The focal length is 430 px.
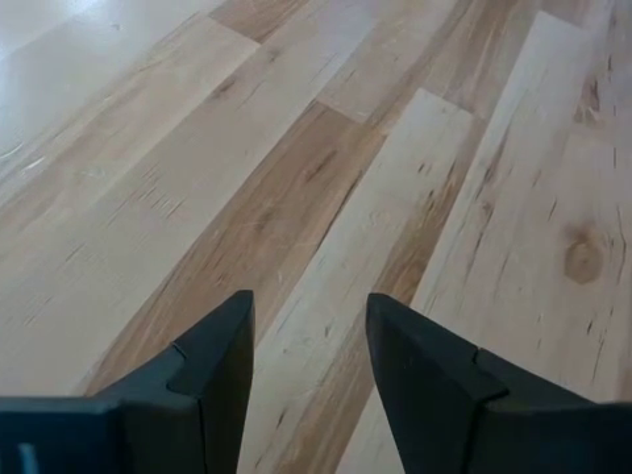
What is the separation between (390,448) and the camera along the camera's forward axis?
5.91 inches

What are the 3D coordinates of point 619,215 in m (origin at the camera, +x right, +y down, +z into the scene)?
(0.157, -0.011, 0.234)

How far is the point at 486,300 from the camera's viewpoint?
18.9 centimetres

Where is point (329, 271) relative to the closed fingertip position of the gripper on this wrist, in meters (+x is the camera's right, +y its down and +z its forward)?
(0.005, -0.006, 0.069)

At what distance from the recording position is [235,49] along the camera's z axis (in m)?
0.234

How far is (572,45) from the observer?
12.23 inches

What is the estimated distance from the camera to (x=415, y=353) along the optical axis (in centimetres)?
7.9

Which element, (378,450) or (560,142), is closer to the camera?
(378,450)

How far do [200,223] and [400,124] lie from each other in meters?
0.122

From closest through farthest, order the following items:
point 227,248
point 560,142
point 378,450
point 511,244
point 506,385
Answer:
1. point 506,385
2. point 378,450
3. point 227,248
4. point 511,244
5. point 560,142

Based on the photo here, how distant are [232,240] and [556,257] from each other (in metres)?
0.152

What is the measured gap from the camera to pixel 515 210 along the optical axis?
8.65 inches

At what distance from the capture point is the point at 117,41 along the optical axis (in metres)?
0.218

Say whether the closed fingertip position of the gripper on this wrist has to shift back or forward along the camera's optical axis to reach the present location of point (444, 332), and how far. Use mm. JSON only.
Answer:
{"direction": "back", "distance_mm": 25}

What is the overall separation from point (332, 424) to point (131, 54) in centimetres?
20.2

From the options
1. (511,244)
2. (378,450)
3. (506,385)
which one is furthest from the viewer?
(511,244)

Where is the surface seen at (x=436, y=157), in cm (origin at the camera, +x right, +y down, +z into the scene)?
(6.1, -4.1, 22.6)

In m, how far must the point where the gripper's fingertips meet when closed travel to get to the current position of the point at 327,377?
0.057

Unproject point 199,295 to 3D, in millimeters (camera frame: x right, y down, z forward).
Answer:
(-45, 23, 161)

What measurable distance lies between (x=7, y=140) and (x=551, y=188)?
0.866ft

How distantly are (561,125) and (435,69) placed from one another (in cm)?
8.1

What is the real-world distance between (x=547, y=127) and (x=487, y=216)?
0.087 m

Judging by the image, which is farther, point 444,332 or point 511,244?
point 511,244

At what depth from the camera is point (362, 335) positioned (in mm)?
168

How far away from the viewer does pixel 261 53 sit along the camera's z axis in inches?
9.35

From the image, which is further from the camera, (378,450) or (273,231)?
(273,231)

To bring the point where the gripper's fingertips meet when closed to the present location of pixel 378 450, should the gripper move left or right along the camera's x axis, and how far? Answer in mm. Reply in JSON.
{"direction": "right", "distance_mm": 21}
